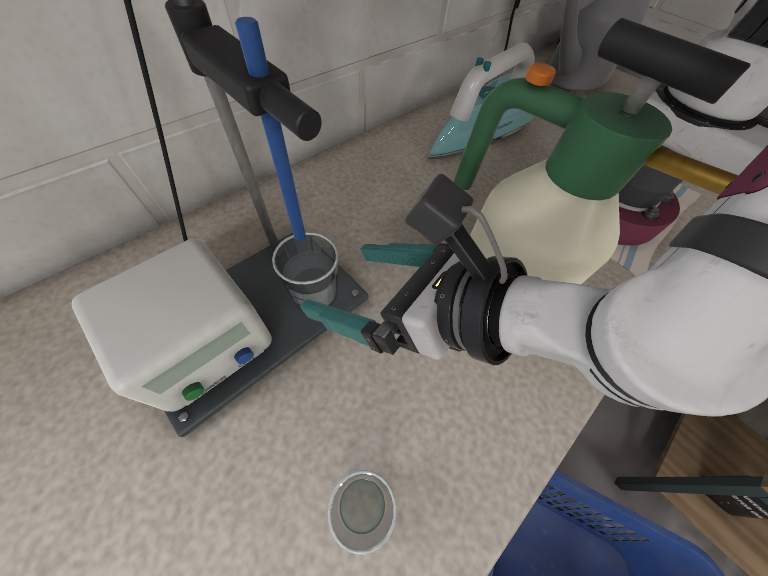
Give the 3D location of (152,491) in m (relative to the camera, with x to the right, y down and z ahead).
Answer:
(-0.224, 0.197, 0.296)

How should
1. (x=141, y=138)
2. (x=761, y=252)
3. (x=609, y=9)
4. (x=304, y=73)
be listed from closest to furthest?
(x=761, y=252) → (x=141, y=138) → (x=304, y=73) → (x=609, y=9)

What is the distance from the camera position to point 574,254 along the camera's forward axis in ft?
0.908

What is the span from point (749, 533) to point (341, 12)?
1.738 m

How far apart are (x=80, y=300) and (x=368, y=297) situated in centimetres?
29.0

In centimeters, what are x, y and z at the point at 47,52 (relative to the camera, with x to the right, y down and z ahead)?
(-31.8, -22.2, 28.9)

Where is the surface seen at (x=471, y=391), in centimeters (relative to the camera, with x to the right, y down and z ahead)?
(10.5, 12.4, 36.6)

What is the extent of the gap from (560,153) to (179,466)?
0.460 meters

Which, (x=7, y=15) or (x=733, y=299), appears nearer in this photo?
(x=733, y=299)

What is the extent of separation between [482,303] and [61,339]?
19.15 inches

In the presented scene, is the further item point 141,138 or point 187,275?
point 141,138

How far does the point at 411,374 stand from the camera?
0.372m

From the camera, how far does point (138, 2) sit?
12.10 inches

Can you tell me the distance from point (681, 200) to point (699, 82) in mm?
539

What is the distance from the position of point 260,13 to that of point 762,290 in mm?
525

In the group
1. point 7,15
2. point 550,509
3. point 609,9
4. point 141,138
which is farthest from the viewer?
point 550,509

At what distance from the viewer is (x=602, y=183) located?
0.798ft

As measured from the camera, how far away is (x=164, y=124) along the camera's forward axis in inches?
15.36

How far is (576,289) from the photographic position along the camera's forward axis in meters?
0.161

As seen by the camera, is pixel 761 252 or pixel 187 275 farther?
pixel 187 275

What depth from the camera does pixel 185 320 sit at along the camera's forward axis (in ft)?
0.898

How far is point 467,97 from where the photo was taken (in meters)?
0.532

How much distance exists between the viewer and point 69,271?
41.6cm
